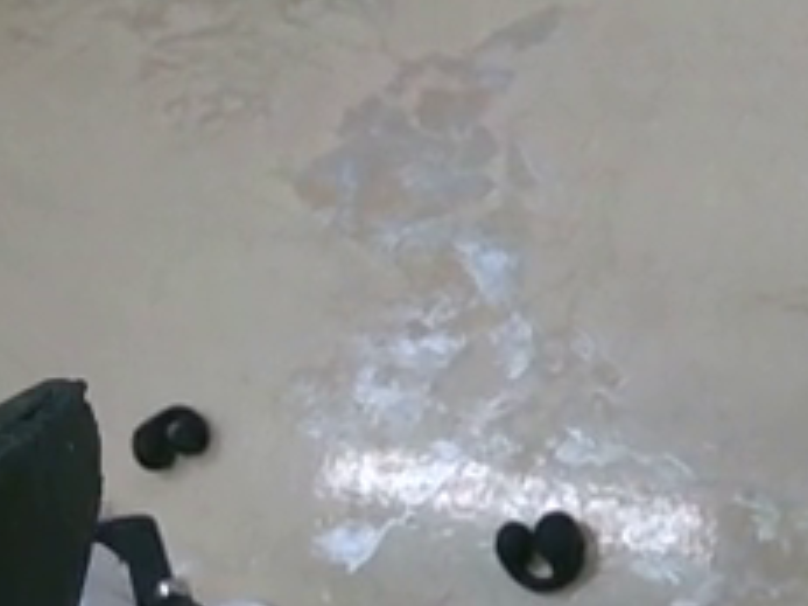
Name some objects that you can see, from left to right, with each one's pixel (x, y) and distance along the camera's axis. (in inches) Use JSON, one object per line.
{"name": "small black object", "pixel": [187, 432], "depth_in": 18.7}
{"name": "small black object", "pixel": [547, 555], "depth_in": 15.9}

